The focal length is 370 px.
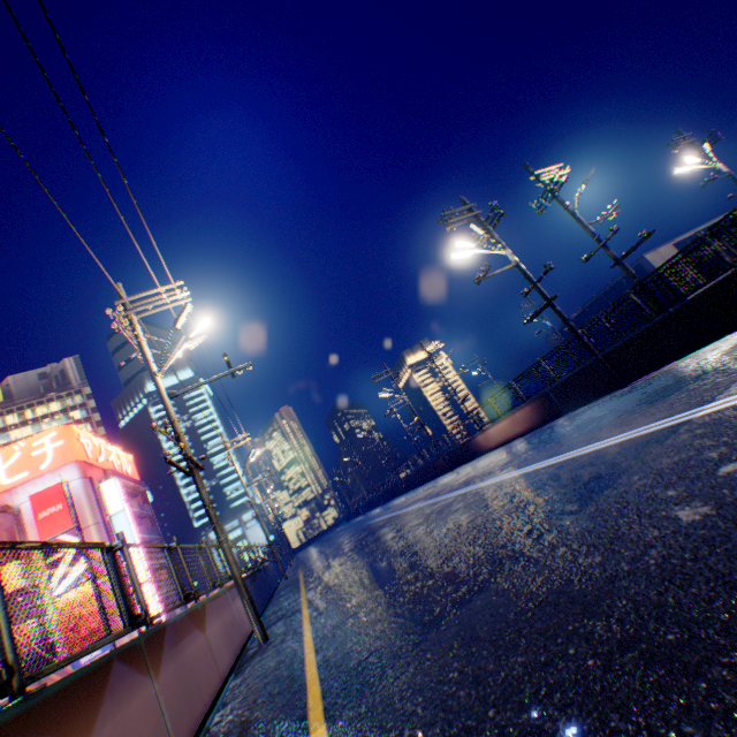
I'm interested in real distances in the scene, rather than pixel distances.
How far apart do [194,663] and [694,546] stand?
6.23 meters

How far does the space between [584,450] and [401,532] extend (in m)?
6.31

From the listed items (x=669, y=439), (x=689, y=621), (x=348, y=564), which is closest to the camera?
(x=689, y=621)

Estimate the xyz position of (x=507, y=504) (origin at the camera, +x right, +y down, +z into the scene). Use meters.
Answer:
(2.42, 2.38, 6.42)

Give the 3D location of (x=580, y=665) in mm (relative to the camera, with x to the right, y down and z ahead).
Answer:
(1121, 1565, 1944)

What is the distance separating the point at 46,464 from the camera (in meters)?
33.9

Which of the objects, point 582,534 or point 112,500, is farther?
point 112,500

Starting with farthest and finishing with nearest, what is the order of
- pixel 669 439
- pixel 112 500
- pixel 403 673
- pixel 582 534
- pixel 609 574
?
pixel 112 500 > pixel 669 439 > pixel 582 534 > pixel 403 673 > pixel 609 574

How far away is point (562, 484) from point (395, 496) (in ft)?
136

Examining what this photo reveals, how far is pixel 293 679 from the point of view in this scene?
4.38 metres

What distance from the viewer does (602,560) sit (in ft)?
9.23

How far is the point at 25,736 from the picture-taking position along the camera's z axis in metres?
2.32

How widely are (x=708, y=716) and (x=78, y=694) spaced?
407cm

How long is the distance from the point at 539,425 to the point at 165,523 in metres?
86.4

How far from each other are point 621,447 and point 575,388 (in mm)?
10834

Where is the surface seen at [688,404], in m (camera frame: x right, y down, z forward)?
(4.89, 0.56, 5.64)

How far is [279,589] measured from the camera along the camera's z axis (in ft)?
59.4

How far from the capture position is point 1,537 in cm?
3130

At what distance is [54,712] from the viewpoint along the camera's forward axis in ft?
8.57

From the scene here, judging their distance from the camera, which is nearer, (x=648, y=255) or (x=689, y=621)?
(x=689, y=621)

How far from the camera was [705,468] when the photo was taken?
327 centimetres

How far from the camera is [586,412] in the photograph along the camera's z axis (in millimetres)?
12273

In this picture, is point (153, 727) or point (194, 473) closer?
point (153, 727)
